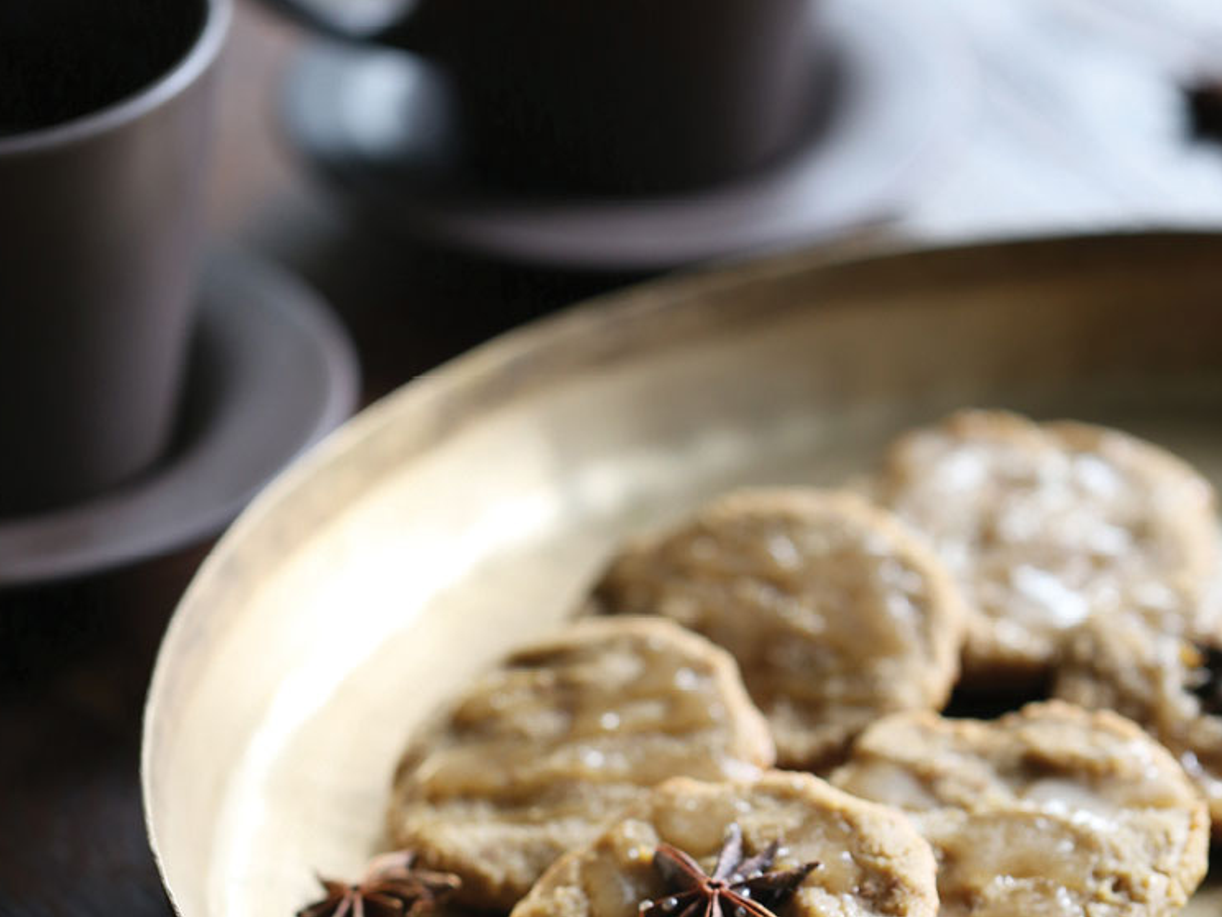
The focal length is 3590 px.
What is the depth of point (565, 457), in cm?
57.6
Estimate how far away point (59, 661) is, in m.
0.56
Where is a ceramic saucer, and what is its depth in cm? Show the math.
Location: (654, 232)
Endpoints: (316, 168), (948, 133)
Apparent size = √((948 - 316)² + (168 - 133)²) = 633 px
True size ≈ 11.2 cm
Distance from the camera = focal length × true size / apparent size = 3590 × 11.2 / 633 = 63.5 cm
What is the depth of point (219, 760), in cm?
51.6
